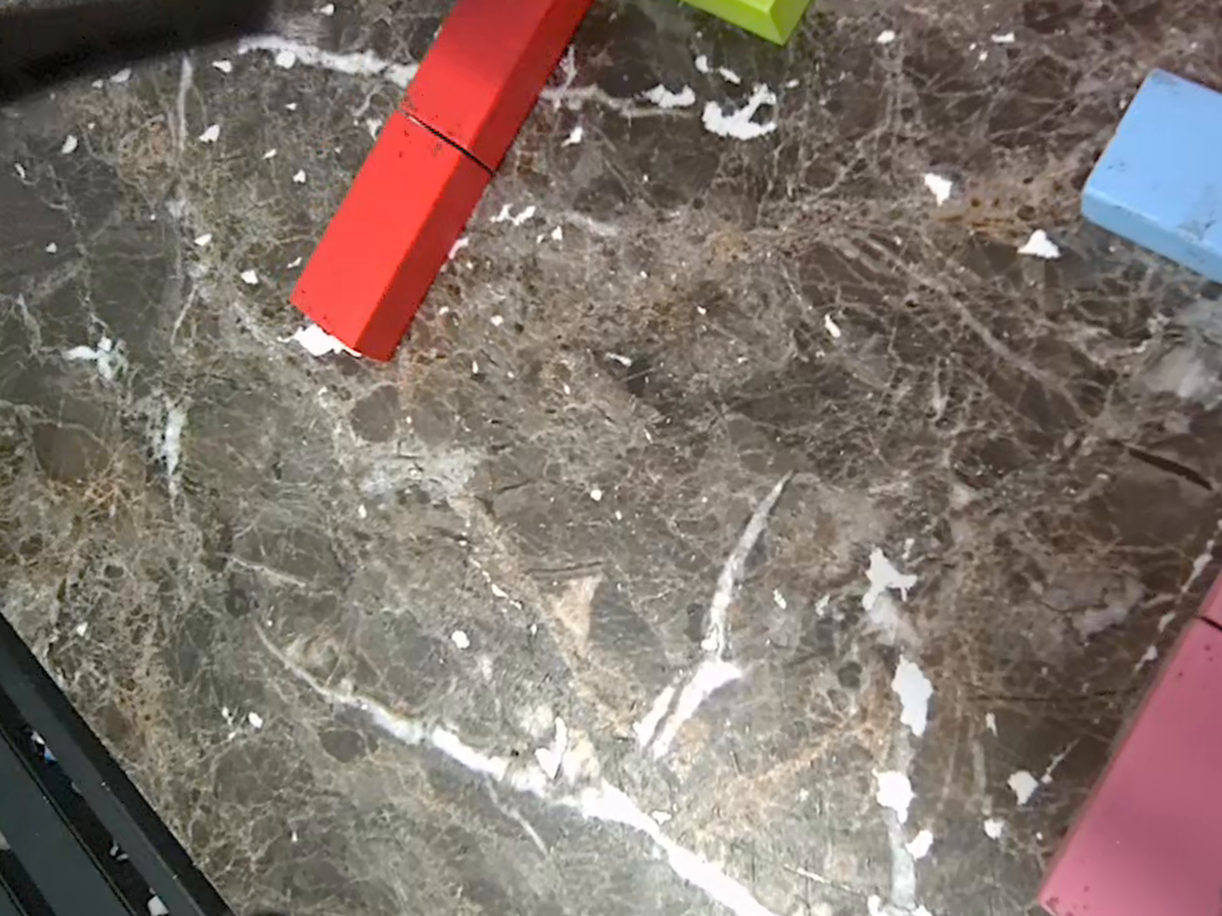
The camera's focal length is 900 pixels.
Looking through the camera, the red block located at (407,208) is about 9.9 in away.
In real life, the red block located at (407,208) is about 2.4 in long.
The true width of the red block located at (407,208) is 1.3 in.
